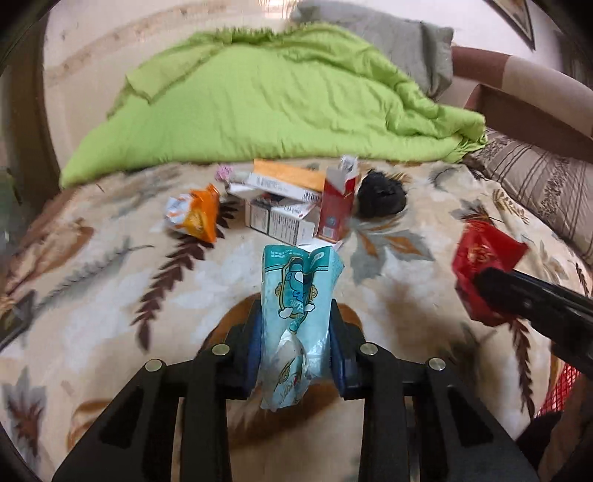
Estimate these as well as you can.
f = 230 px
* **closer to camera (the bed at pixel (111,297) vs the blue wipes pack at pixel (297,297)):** the blue wipes pack
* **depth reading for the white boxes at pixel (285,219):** 9.6 inches
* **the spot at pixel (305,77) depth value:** 19.7 inches
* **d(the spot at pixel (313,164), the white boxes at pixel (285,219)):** 9.5 inches
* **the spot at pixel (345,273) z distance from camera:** 8.7 inches
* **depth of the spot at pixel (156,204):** 10.7 inches
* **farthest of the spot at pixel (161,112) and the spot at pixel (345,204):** the spot at pixel (161,112)
